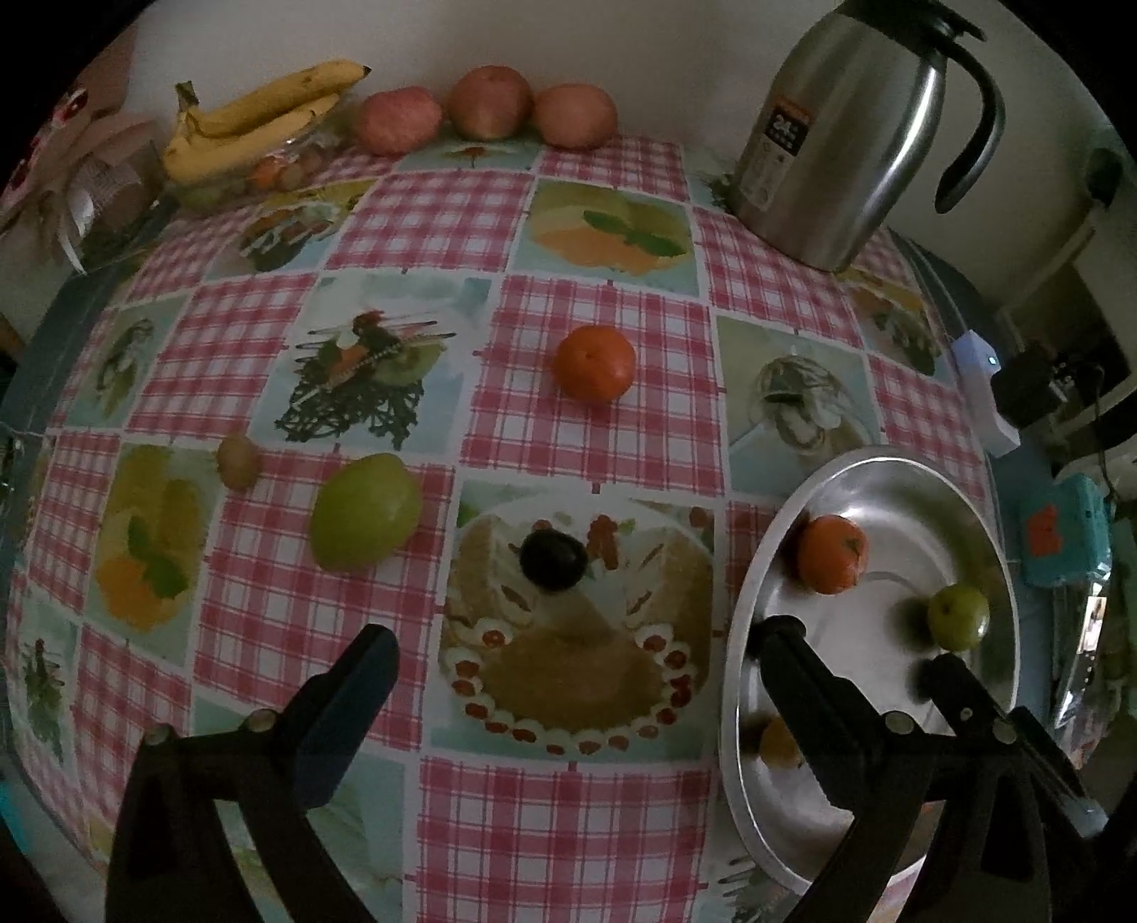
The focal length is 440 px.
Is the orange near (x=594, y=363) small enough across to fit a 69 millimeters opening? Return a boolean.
true
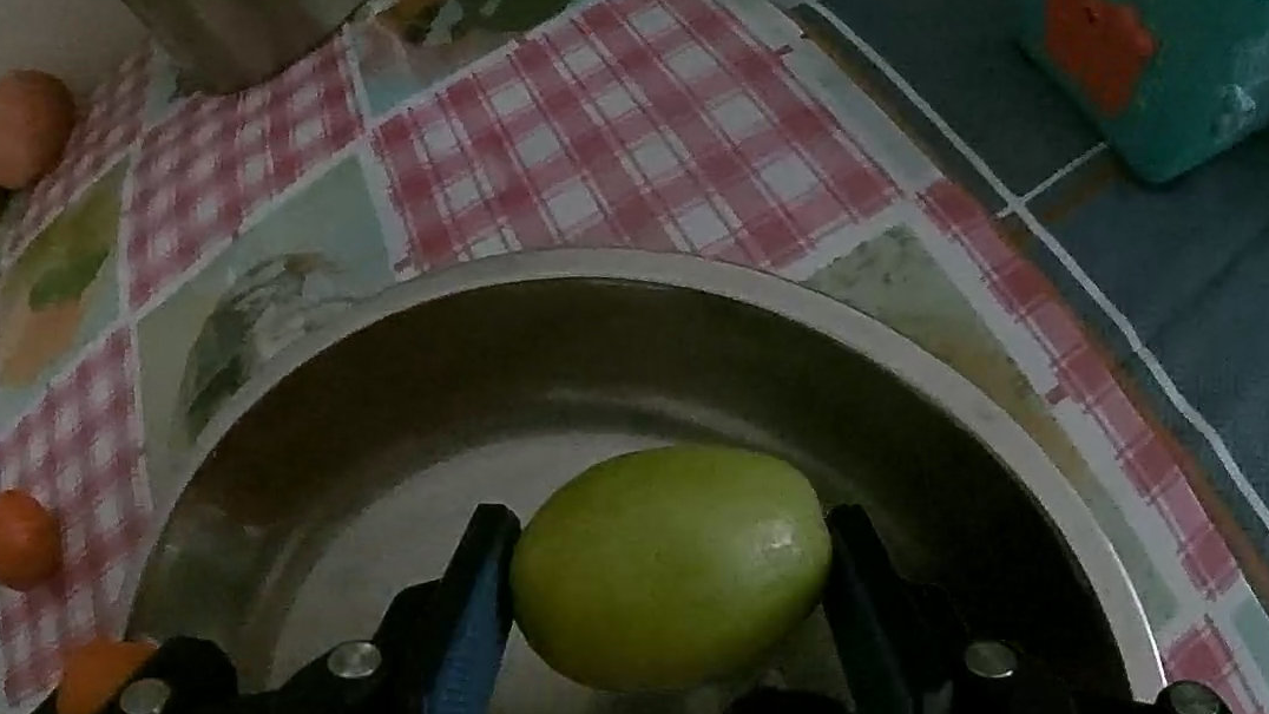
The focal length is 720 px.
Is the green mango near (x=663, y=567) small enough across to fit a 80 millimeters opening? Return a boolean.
true
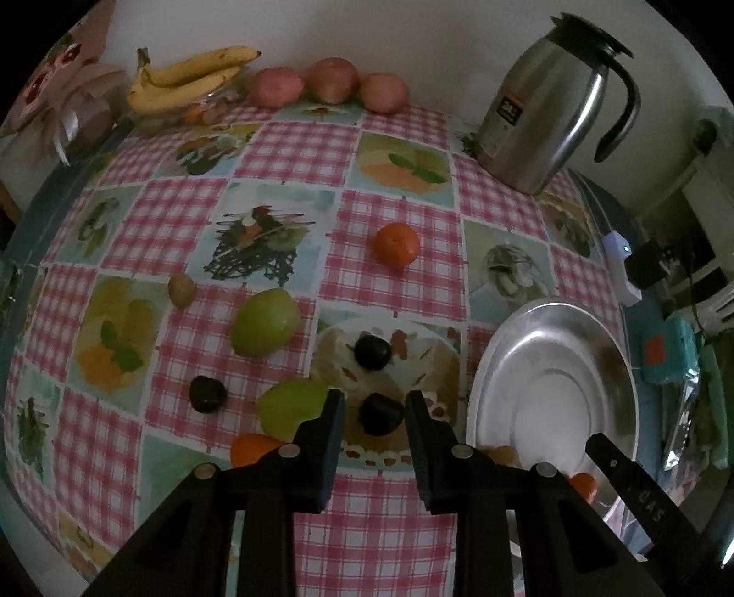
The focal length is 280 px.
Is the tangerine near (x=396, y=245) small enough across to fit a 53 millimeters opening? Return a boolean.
true
